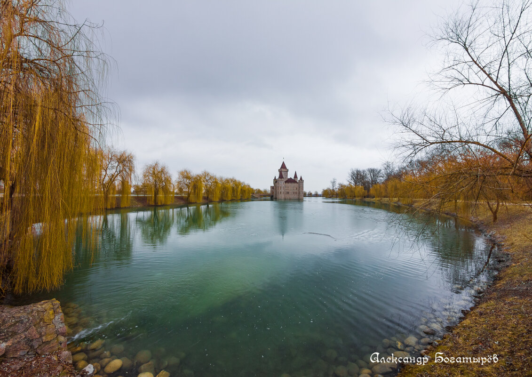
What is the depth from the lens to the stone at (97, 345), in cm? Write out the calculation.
Opposite edges: (88, 350), (104, 340)
Actual size across the view: about 30.2 cm
Size in the image = sqrt((104 - 88)^2 + (350 - 340)^2) = 19 px
Focal length: about 210 px
Depth = focal length * actual size / size in the image = 210 * 30.2 / 19 = 333.8 cm
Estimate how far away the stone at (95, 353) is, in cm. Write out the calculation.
Opposite edges: (88, 356), (104, 349)
Actual size across the view: about 27.9 cm
Size in the image = sqrt((104 - 88)^2 + (356 - 349)^2) = 17 px
Depth = focal length * actual size / size in the image = 210 * 27.9 / 17 = 344.6 cm
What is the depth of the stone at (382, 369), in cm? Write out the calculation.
Opposite edges: (371, 368), (392, 369)
Actual size across the view: about 30.8 cm
Size in the image = sqrt((392 - 371)^2 + (369 - 368)^2) = 21 px
Depth = focal length * actual size / size in the image = 210 * 30.8 / 21 = 308.0 cm
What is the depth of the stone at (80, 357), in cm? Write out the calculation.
Opposite edges: (72, 359), (87, 355)
Actual size across the view: about 23.2 cm
Size in the image = sqrt((87 - 72)^2 + (359 - 355)^2) = 16 px
Depth = focal length * actual size / size in the image = 210 * 23.2 / 16 = 304.5 cm
